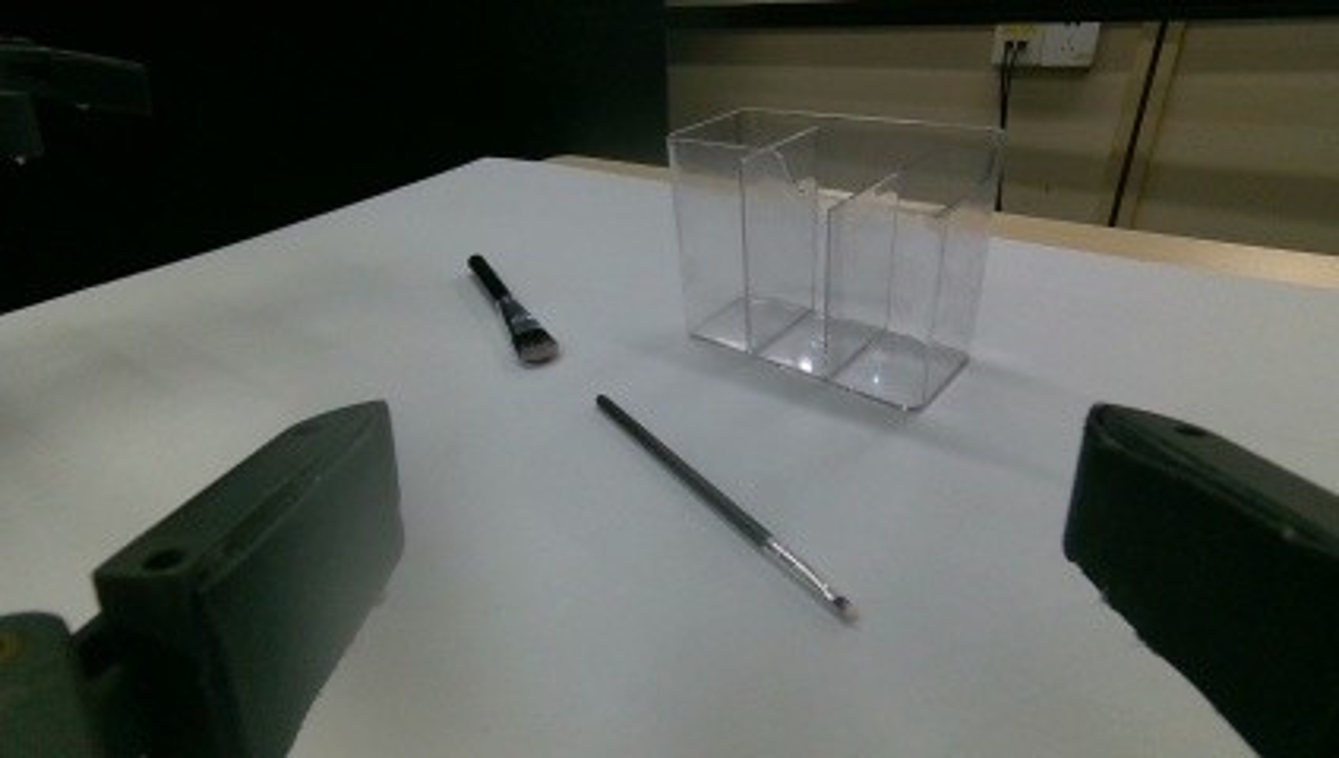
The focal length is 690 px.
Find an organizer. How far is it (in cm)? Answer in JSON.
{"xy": [835, 206], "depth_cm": 25.3}
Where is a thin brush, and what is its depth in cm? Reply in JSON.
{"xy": [532, 339], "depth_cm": 34.5}
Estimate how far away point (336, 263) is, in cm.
49.2
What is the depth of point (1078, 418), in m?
0.266
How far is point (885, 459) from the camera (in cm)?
25.7
